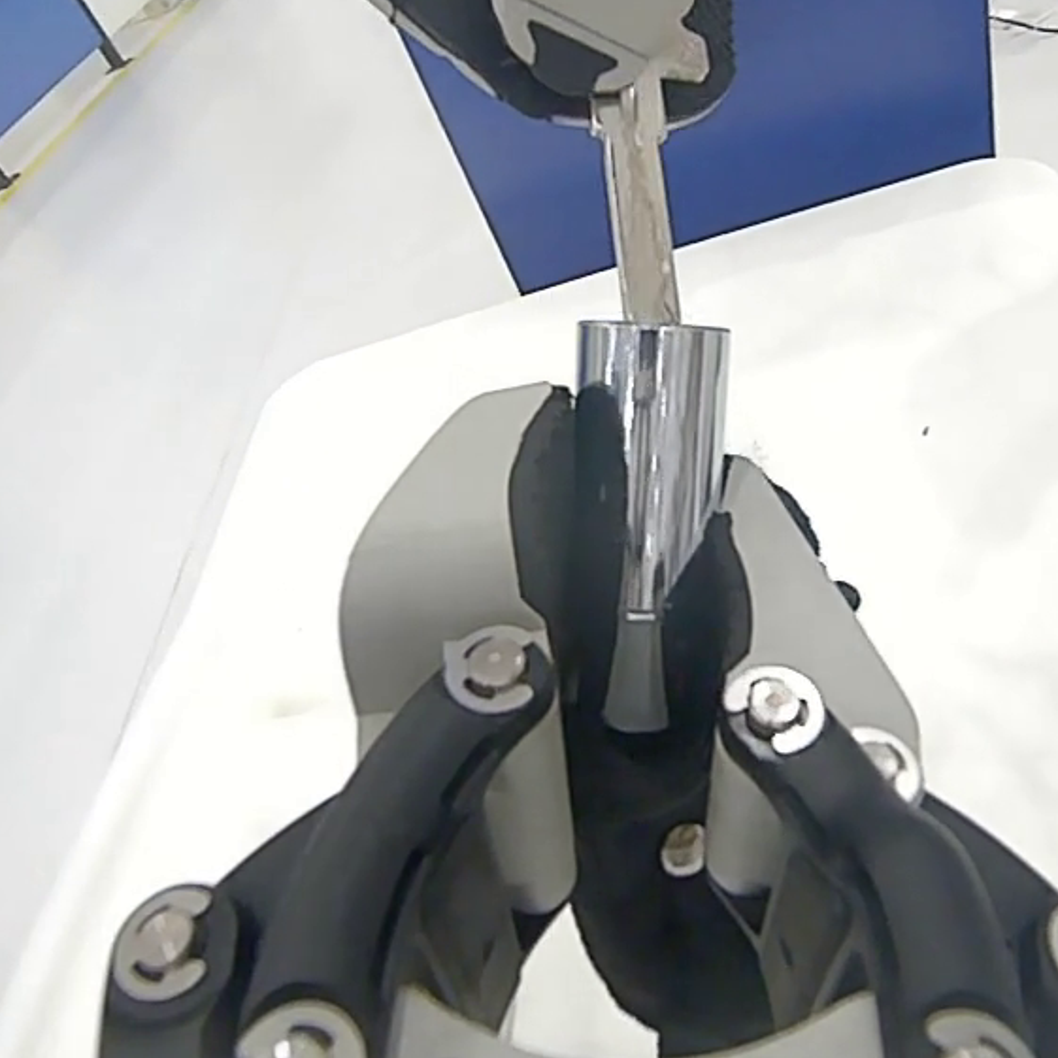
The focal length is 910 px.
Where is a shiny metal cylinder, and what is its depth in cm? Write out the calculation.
Location: (664, 376)
Endpoints: (640, 731), (653, 326)
Size in pixels = √((653 - 640)² + (731 - 326)²) = 405 px
Physical size ≈ 4.6 cm
Distance = focal length · physical size / size in pixels = 910 · 4.6 / 405 = 10.3 cm
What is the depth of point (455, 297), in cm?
196.3
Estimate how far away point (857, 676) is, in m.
0.09
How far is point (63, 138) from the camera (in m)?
4.07
